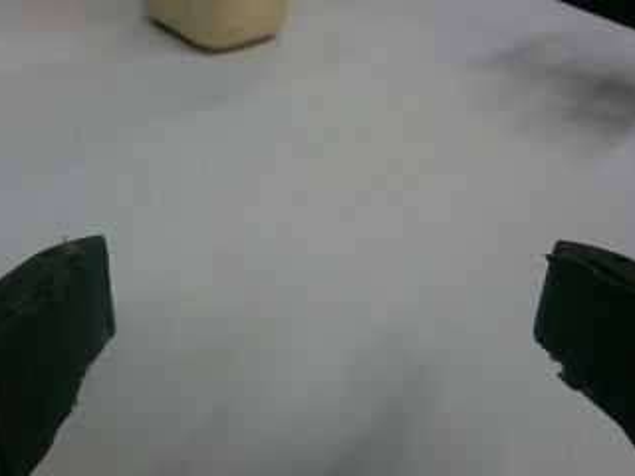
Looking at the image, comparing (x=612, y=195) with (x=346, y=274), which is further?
(x=612, y=195)

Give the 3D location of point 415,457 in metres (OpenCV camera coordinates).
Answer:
(0.030, 0.067, 0.133)

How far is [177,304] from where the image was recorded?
149mm

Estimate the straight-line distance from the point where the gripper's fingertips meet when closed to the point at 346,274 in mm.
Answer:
64

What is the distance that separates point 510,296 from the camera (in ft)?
0.619

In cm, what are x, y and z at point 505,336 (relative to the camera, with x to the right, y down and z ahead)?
(7.3, 3.8, 17.3)

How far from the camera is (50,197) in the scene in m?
0.168

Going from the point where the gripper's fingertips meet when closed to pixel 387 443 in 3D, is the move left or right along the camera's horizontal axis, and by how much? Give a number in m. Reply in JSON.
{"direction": "right", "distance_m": 0.021}

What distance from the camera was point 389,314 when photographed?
0.167 m

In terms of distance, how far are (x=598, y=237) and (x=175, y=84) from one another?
9.56 inches

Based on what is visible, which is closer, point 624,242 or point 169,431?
point 169,431

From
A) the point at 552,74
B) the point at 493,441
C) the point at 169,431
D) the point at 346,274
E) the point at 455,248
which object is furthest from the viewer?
the point at 552,74

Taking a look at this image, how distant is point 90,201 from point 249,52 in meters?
0.169

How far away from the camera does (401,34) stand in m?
0.367

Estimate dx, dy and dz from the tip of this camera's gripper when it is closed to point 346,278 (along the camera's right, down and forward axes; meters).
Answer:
(0.011, 0.009, 0.061)

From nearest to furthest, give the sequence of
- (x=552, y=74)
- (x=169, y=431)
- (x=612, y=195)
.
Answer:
(x=169, y=431)
(x=612, y=195)
(x=552, y=74)

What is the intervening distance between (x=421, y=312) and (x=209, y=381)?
85 millimetres

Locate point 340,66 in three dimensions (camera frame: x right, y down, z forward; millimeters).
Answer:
(16, -120, 303)

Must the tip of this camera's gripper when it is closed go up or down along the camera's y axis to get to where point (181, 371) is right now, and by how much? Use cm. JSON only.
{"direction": "down", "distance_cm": 3.5}

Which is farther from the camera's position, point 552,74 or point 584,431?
point 552,74

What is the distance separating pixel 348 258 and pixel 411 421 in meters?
0.067

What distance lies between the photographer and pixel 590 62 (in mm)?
413

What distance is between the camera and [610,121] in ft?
1.089

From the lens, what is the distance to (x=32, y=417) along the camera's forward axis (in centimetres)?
6.0

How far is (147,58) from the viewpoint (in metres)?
0.256

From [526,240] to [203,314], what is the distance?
0.158 m

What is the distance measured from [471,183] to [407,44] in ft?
0.571
